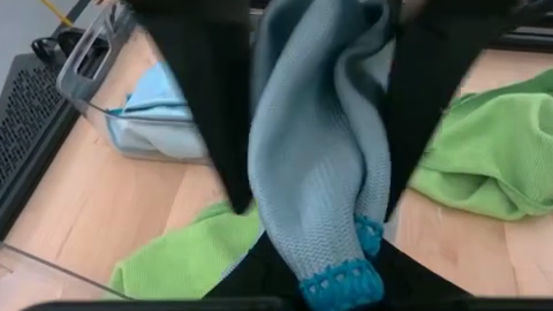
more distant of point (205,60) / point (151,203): point (151,203)
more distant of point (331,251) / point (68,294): point (68,294)
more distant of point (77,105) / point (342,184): point (77,105)
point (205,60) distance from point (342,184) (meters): 0.04
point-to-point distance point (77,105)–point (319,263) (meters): 0.35
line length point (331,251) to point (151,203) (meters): 0.35
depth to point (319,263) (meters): 0.07
